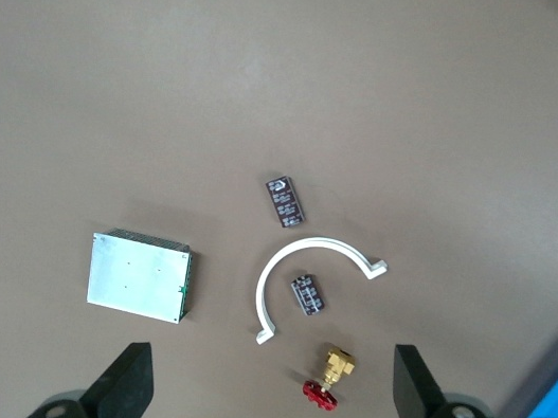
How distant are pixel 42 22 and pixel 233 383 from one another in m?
0.553

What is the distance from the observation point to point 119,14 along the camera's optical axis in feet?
1.758

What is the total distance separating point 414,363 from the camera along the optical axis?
13.1cm

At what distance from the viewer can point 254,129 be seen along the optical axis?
1.755 ft

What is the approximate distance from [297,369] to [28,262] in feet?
1.359

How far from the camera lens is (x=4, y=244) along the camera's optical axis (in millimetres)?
603

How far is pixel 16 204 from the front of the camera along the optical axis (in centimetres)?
59.2

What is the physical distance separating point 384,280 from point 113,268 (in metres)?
0.358

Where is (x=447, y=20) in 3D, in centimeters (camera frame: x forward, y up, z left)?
(48.6, 22.9, -20.4)

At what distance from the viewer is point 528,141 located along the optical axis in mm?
492

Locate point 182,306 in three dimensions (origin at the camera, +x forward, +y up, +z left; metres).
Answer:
(0.547, -0.129, 0.127)

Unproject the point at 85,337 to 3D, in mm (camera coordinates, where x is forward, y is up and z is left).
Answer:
(609, -187, 282)

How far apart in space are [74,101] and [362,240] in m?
0.427

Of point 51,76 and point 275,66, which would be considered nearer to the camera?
point 275,66

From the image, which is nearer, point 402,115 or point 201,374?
point 402,115

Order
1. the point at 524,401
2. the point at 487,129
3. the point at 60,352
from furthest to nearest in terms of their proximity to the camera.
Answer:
the point at 60,352
the point at 524,401
the point at 487,129

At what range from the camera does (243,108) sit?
0.533 metres

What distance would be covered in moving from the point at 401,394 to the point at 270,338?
453 millimetres

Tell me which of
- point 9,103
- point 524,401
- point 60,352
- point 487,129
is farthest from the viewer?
point 60,352

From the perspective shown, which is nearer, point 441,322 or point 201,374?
point 441,322

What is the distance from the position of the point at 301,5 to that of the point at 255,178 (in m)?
0.222

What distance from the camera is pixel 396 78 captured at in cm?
50.3

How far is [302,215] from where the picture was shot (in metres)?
0.520
